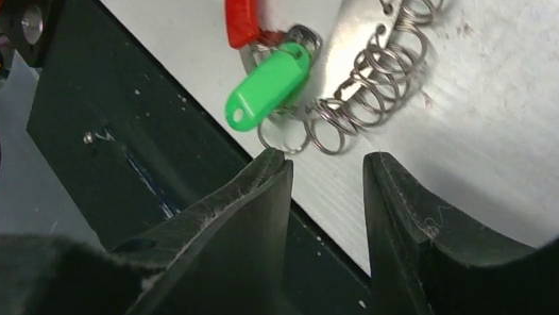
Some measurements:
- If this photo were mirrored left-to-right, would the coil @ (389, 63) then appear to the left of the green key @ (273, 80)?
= yes
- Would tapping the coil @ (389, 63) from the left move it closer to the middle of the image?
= no
